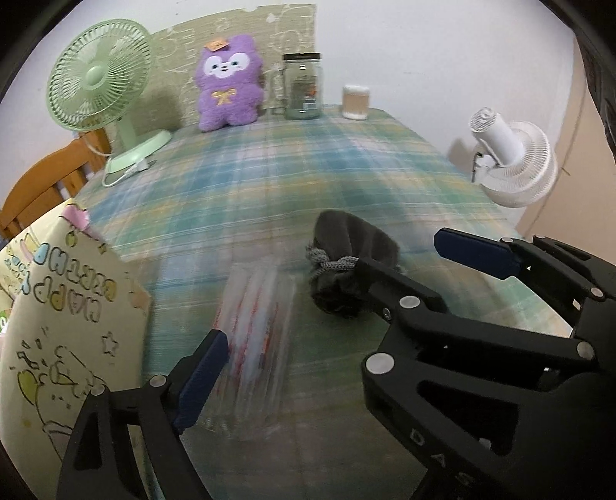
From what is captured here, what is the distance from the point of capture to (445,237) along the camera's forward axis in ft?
0.414

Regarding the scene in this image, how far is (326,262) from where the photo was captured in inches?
4.88

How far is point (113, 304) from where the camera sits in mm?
93

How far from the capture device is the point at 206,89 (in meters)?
0.326

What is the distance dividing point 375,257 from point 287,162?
198 mm

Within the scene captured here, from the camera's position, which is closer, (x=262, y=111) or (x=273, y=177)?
(x=273, y=177)

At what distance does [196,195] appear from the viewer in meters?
0.231

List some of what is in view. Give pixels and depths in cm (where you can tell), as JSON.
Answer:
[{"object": "dark grey drawstring pouch", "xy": [348, 253], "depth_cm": 12.4}, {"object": "clear plastic packet", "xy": [256, 342]}]

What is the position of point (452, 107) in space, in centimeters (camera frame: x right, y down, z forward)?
(40.9, -46.7, 47.5)

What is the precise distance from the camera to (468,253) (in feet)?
0.371

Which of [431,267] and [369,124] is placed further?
[369,124]

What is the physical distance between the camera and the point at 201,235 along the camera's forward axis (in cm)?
18.9

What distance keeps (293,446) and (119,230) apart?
0.269 metres

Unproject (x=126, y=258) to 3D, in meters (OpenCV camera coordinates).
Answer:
(-0.174, -0.010, 0.175)

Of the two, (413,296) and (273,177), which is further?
(273,177)

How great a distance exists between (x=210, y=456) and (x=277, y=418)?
0.148ft

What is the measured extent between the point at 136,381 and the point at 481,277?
0.254m

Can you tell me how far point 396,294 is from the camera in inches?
3.50
